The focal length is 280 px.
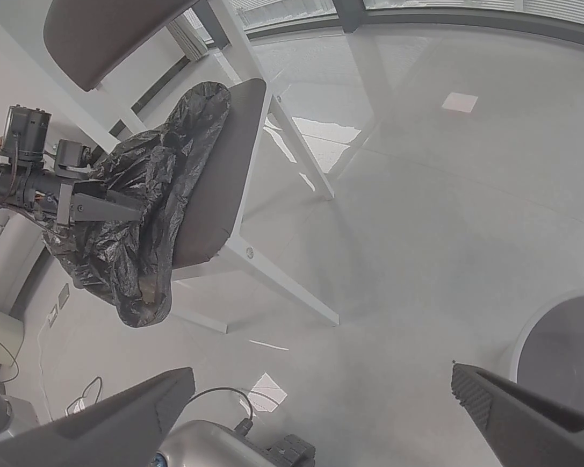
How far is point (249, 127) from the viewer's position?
39.8cm

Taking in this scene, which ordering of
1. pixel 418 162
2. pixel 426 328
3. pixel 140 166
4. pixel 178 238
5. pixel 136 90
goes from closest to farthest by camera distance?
1. pixel 178 238
2. pixel 140 166
3. pixel 426 328
4. pixel 418 162
5. pixel 136 90

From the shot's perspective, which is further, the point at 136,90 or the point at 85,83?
the point at 136,90

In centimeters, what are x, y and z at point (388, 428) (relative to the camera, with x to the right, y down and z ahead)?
(18.8, 39.5, 46.8)

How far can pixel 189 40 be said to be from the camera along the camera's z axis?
7.283ft

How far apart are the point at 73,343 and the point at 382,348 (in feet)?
4.657

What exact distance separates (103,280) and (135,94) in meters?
2.680

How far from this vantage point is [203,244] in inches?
11.93

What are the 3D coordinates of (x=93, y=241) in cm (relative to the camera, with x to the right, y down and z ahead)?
(-28.0, 1.1, 34.6)

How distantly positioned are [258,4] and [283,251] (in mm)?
1959

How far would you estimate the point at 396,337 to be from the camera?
0.548 metres

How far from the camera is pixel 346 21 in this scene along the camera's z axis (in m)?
1.265

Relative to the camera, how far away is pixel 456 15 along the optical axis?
909 millimetres

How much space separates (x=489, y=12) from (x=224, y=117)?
1.303m

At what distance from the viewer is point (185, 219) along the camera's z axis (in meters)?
0.323

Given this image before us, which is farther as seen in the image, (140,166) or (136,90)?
(136,90)

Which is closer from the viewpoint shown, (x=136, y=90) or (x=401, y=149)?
(x=401, y=149)

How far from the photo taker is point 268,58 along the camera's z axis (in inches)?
61.48

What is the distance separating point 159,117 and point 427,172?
2025 millimetres

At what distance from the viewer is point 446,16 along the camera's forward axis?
3.101 feet

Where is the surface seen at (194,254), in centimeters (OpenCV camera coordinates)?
(-10.9, 2.3, 30.3)

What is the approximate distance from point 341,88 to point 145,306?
108.5 centimetres

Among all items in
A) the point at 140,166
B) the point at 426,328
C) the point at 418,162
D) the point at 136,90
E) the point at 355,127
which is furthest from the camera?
the point at 136,90
